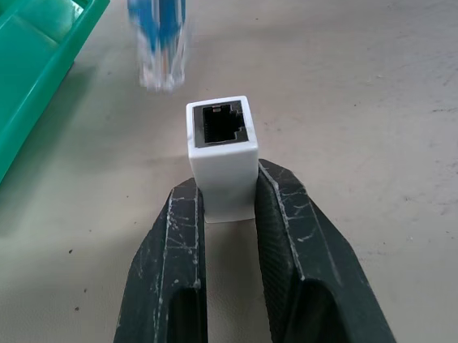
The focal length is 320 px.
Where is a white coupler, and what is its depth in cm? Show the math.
Position in the image: (220, 160)
Edge pixels: (190, 164), (258, 155)
Size in pixels = sqrt((258 - 190)^2 + (164 - 155)^2) = 69 px
Actual size: about 1.7 cm
Depth = focal length * actual size / size in pixels = 320 * 1.7 / 69 = 7.9 cm
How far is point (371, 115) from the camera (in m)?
0.115
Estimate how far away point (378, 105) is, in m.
0.118
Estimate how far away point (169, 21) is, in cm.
6.9
